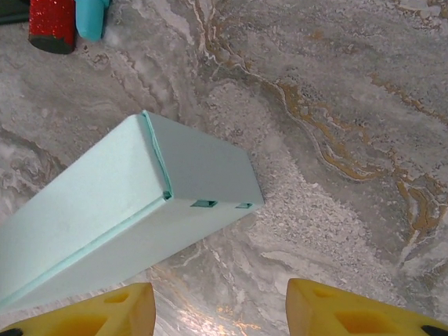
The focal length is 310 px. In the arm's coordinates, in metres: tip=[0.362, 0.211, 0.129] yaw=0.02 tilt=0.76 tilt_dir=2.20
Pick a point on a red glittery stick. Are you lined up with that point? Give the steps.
Red glittery stick: pixel (52, 7)
Going straight down, the gripper lands at: (305, 259)
Error right in the picture: about -0.212 m
Error up in the picture: about 0.231 m
Picture right, in the arm's axes = (cos(yaw), sin(yaw)) = (cos(0.02), sin(0.02)) = (1.000, 0.020)
Picture up, in the arm's axes = (-sin(yaw), cos(yaw)) = (-0.020, 1.000)
Move = error right * picture right + error up * picture up = -0.212 * (1.000, 0.020) + 0.231 * (-0.020, 1.000) = (-0.217, 0.227) m
New position = tip + move = (0.362, 0.211) + (-0.217, 0.227) = (0.145, 0.438) m
Length of the move = sqrt((-0.217)^2 + 0.227^2) = 0.314 m
Lined up (within 0.02 m)? 0.314 >= 0.02, so no
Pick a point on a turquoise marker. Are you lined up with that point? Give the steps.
Turquoise marker: pixel (92, 3)
Going straight down, the gripper lands at: (305, 259)
Error right in the picture: about -0.168 m
Error up in the picture: about 0.224 m
Picture right, in the arm's axes = (cos(yaw), sin(yaw)) = (cos(0.02), sin(0.02)) = (1.000, 0.020)
Picture up, in the arm's axes = (-sin(yaw), cos(yaw)) = (-0.020, 1.000)
Move = error right * picture right + error up * picture up = -0.168 * (1.000, 0.020) + 0.224 * (-0.020, 1.000) = (-0.172, 0.221) m
New position = tip + move = (0.362, 0.211) + (-0.172, 0.221) = (0.190, 0.432) m
Length of the move = sqrt((-0.172)^2 + 0.221^2) = 0.280 m
Lined up (within 0.02 m)? 0.280 >= 0.02, so no
